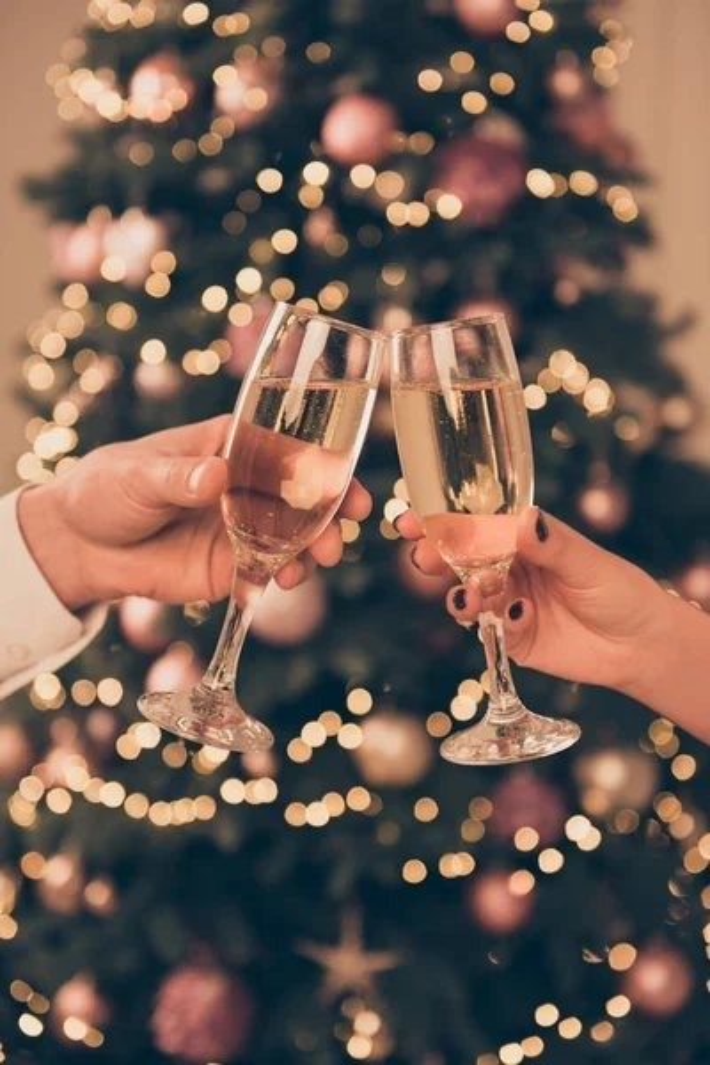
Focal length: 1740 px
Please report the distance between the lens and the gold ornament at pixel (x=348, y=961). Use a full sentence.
The range from the camera to the gold ornament at pixel (x=348, y=961) is 1.29 meters.
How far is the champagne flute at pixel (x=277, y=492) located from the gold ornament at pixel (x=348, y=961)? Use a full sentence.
The champagne flute at pixel (x=277, y=492) and the gold ornament at pixel (x=348, y=961) are 0.60 meters apart.
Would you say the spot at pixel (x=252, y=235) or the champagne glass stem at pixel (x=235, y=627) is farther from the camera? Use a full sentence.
Depth comparison of the spot at pixel (x=252, y=235) and the champagne glass stem at pixel (x=235, y=627): the farther is the spot at pixel (x=252, y=235).
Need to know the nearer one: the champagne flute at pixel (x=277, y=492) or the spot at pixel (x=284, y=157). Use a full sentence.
Looking at the champagne flute at pixel (x=277, y=492) and the spot at pixel (x=284, y=157), the camera sits closer to the champagne flute at pixel (x=277, y=492).
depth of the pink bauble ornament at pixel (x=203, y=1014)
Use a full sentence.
From the viewpoint of this photo, the pink bauble ornament at pixel (x=203, y=1014) is 1.25 meters away.
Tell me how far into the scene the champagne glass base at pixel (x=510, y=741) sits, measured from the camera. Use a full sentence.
In this image, the depth of the champagne glass base at pixel (x=510, y=741) is roughly 0.83 meters.
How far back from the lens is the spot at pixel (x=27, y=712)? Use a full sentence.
From the viewpoint of this photo, the spot at pixel (x=27, y=712) is 1.36 meters away.
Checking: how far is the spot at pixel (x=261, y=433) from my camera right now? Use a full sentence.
The z-distance from the camera to the spot at pixel (x=261, y=433) is 0.80 meters.
